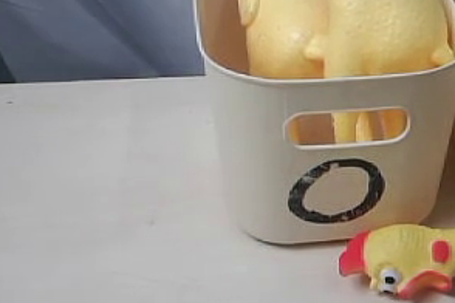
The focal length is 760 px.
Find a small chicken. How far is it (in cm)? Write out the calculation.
Pixel: (404, 260)
Opposite edges: (415, 224), (416, 295)
Size in the image = √((416 − 415)² + (295 − 224)²) = 71 px
Actual size ≈ 4.7 cm
Depth = focal length × actual size / size in the image = 760 × 4.7 / 71 = 50.3 cm
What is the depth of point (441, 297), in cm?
50.9
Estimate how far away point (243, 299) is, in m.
0.51
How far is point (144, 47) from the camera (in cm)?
96.6
